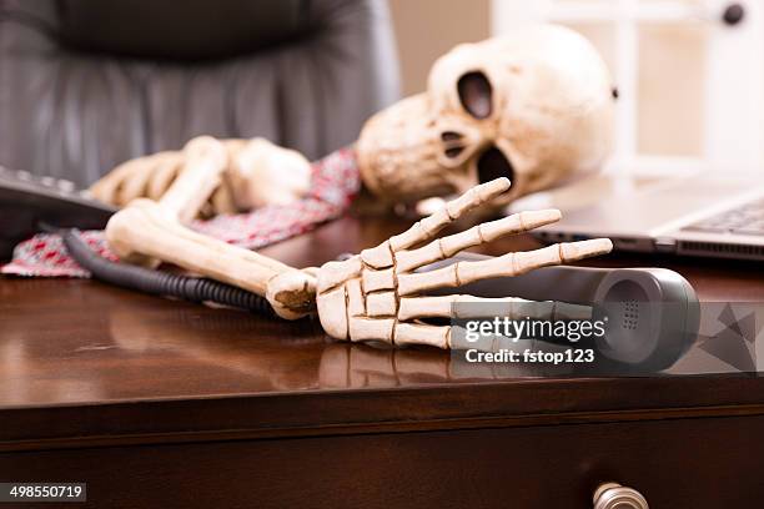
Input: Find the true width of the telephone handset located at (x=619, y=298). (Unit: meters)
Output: about 0.046 meters
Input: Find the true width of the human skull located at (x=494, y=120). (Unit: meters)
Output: about 0.127 meters
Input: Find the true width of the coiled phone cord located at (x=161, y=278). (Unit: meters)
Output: about 0.015 meters
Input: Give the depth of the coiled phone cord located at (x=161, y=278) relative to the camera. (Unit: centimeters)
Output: about 106.7 centimeters
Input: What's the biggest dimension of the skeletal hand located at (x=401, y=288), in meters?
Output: about 0.167 meters
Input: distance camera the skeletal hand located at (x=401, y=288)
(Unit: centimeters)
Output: about 90.1 centimeters
